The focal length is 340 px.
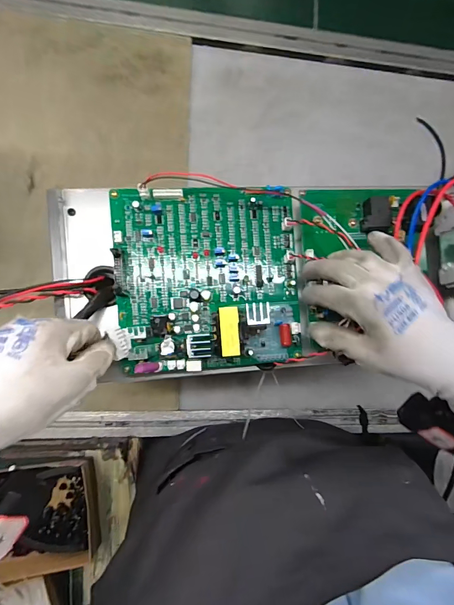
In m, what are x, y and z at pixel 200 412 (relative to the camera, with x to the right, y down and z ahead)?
(-0.039, 0.179, 0.544)

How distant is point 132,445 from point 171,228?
347 mm

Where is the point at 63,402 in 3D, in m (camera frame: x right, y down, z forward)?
(-0.109, 0.070, 0.245)

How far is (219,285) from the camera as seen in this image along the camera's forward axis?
1.157ft

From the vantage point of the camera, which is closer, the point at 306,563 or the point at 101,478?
the point at 306,563

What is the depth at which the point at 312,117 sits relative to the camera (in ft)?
1.900

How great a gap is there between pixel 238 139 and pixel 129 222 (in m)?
0.316

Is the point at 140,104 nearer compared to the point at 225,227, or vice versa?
the point at 225,227

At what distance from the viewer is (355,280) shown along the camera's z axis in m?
0.282

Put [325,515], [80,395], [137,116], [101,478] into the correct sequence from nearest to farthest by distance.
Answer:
[325,515], [80,395], [101,478], [137,116]

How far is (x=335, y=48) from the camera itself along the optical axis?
2.047 ft

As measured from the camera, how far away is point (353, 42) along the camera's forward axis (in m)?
0.624

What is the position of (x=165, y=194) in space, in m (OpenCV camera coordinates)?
(-0.056, -0.102, 0.355)

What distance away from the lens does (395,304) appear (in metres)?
0.258

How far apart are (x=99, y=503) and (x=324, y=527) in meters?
0.429

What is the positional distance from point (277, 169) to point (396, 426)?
46.1 cm

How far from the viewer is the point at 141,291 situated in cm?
35.0

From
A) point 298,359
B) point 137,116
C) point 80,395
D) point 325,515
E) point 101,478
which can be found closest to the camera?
point 325,515

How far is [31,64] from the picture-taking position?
0.591m

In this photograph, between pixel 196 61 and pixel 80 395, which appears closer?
pixel 80 395

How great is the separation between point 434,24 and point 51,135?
0.739 meters

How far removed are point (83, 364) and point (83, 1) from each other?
25.34 inches

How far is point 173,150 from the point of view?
58.5 centimetres
